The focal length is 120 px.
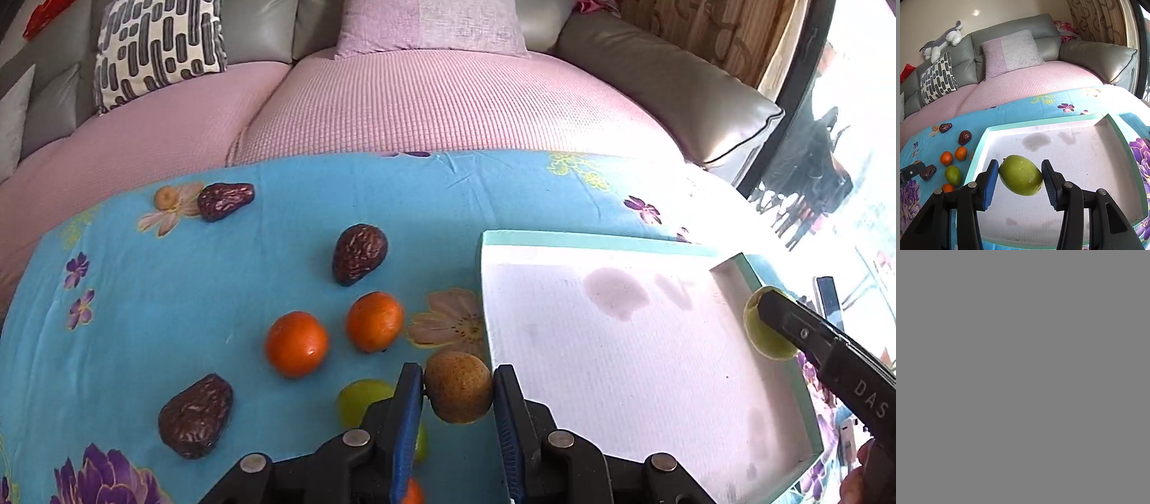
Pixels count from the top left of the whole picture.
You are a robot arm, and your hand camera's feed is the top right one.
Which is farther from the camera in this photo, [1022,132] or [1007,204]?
[1022,132]

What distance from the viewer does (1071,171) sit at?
6.96 inches

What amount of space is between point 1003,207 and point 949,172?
0.443 ft

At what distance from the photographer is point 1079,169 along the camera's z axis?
0.176 metres

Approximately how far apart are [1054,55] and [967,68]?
0.732 meters

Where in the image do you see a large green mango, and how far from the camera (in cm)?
[1020, 175], 10.2 cm

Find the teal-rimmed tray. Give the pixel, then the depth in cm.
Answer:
(1038, 123), 25.4 cm

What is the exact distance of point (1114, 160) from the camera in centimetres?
16.6

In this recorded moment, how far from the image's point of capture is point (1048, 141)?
0.240 meters

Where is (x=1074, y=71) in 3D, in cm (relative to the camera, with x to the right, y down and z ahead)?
(24.0, -26.0, 49.7)

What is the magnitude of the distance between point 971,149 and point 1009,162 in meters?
0.203

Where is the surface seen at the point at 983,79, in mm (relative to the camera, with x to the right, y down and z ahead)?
(-348, -392, 899)

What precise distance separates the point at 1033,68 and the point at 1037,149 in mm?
546

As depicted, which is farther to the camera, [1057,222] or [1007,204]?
[1007,204]

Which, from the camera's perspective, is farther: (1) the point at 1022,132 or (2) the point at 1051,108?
(2) the point at 1051,108

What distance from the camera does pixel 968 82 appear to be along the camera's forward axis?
2.892ft

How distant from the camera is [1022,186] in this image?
0.098 meters

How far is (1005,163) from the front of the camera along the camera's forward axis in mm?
112

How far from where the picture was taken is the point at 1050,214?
0.132m
